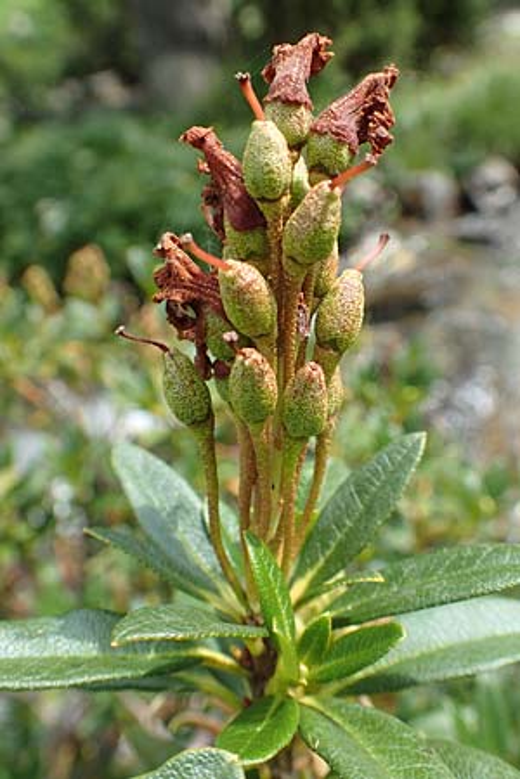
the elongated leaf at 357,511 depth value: 12cm
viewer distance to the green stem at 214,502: 11cm
